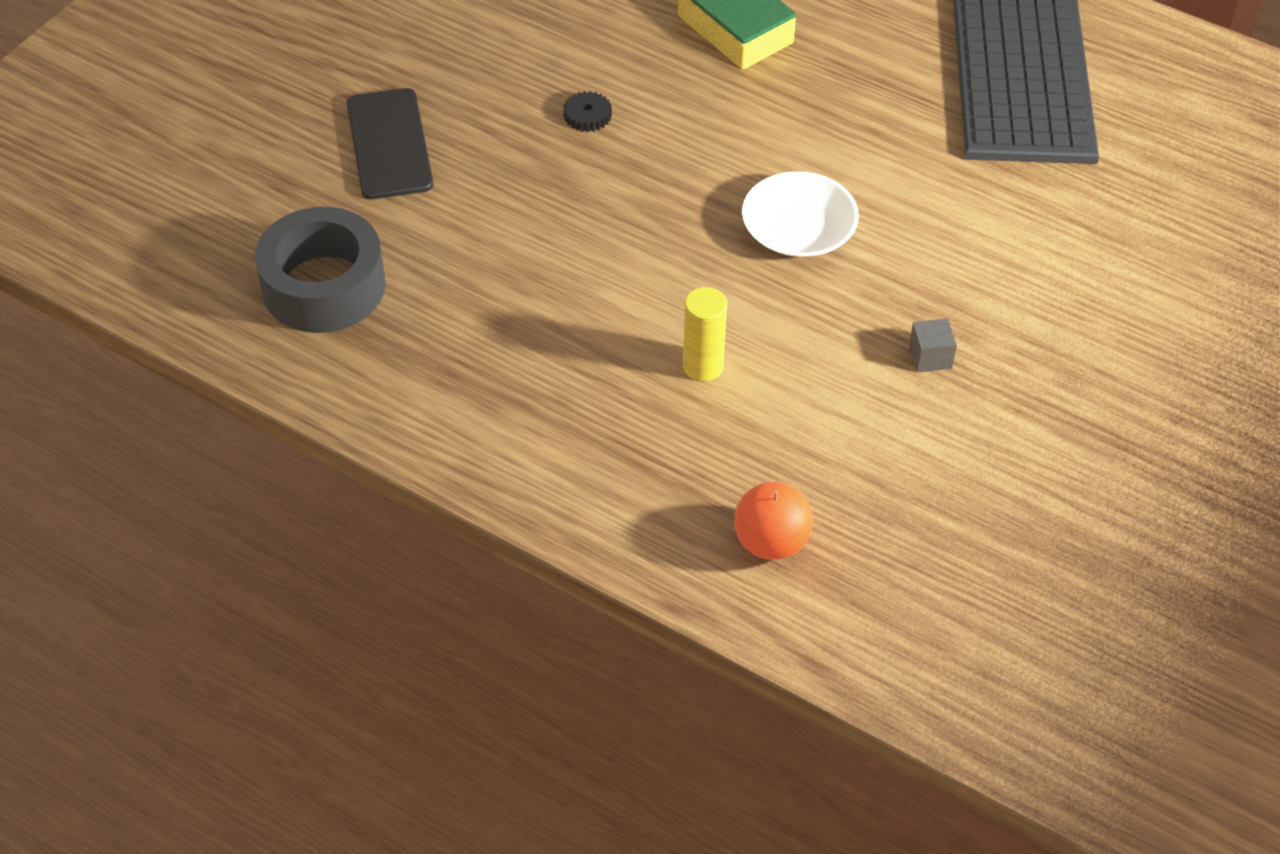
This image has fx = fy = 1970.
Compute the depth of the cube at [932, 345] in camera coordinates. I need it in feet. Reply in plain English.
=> About 5.8 ft from the camera.
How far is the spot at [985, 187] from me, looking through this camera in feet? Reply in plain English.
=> I'd estimate 6.3 ft.
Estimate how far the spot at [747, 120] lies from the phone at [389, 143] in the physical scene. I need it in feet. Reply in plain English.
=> Straight line: 1.2 ft.
